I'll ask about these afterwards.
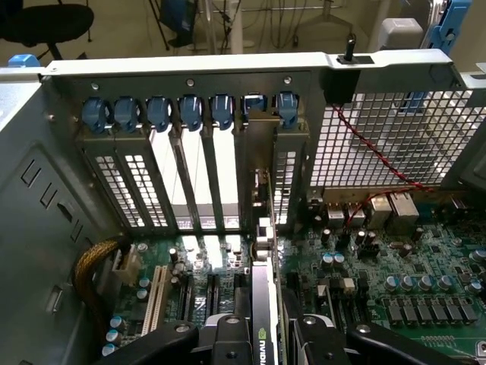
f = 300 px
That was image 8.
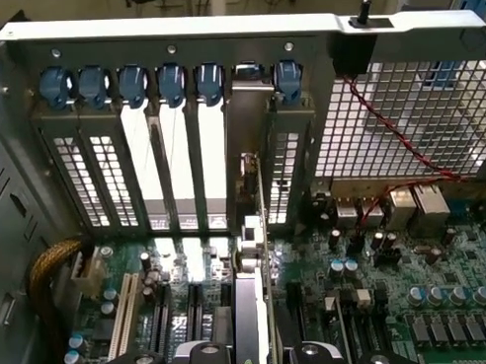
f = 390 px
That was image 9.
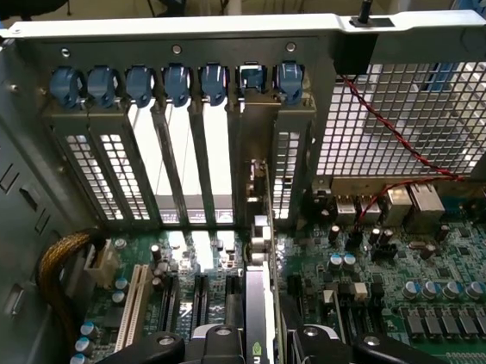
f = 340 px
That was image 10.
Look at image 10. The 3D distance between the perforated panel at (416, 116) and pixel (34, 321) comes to 24.8 cm.
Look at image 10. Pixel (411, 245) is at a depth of 24.7 cm.
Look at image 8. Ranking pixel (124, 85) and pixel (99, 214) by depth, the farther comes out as pixel (99, 214).
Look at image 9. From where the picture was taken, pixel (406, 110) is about 22.8 cm away.
